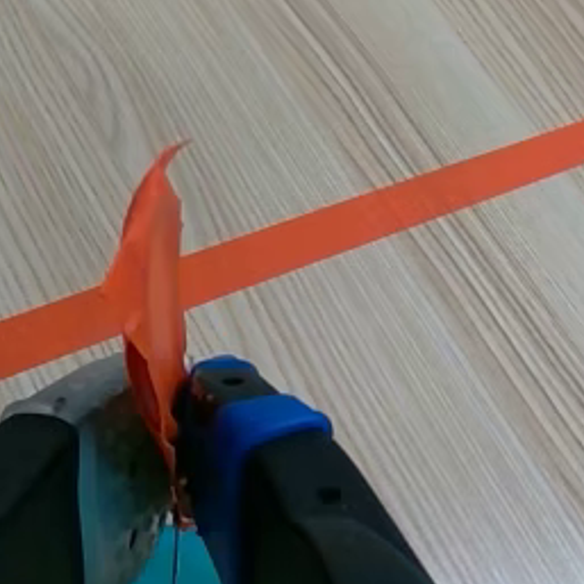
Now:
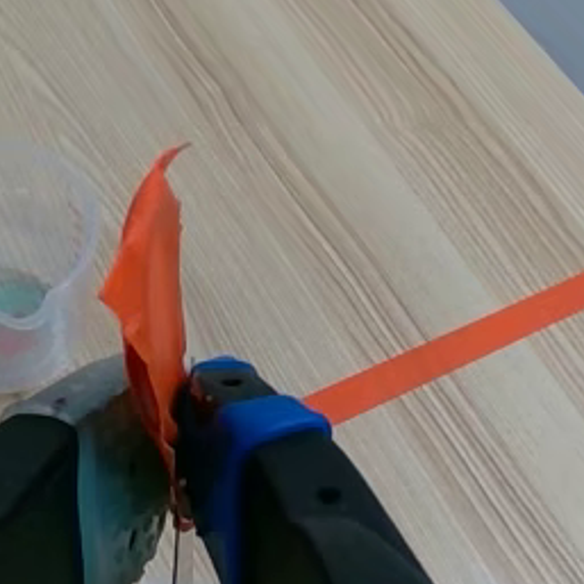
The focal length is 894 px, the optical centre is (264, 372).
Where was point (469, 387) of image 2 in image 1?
[496, 224]
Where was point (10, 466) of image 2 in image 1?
on the gripper
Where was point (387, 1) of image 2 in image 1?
out of view
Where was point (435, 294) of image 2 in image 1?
[452, 112]
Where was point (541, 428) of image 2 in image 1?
out of view
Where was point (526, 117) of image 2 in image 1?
out of view
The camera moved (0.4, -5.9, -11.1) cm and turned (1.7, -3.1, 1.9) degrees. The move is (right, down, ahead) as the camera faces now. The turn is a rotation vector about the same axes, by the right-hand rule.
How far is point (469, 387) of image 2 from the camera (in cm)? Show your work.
Match in image 1: (496, 224)
Lens distortion: small
With the camera's turn undone = (496, 224) rotated by (-1.7, 3.1, -1.9) degrees = (543, 241)
Disparity in y = 241 - 387 = -146 px
Pixels from centre = 241 - 372 = -131 px
Depth = (focal length * move down - pixels from centre * move ahead) / disparity = (894 * (-5.9) - (-131) * (-11.1)) / (-146) = (-5274.6 - 1454.1) / (-146) = -6728.7 / (-146) = 46.1 cm
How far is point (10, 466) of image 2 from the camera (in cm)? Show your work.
Match in image 1: it moves with the camera, so can't triangulate
Depth ≈ 9.6 cm
